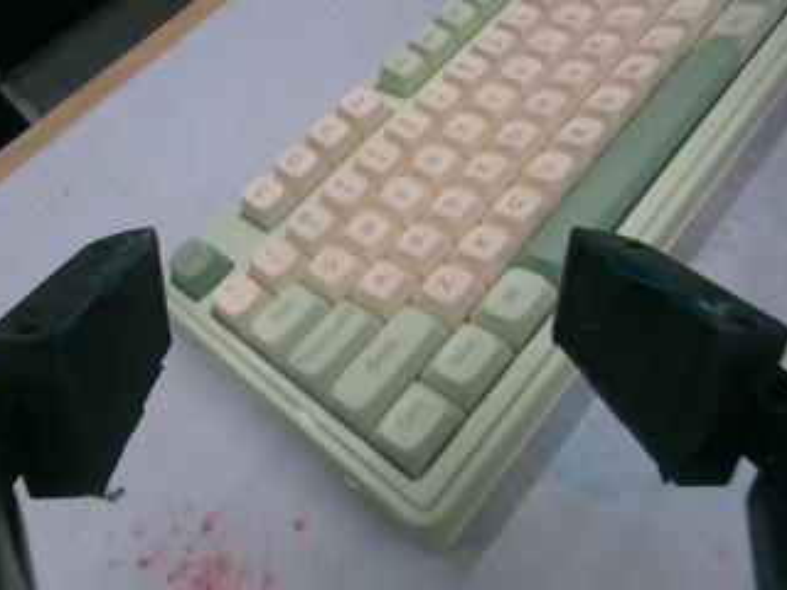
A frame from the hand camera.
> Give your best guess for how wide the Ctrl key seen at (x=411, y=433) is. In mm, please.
17 mm
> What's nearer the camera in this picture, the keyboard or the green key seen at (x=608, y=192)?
the green key
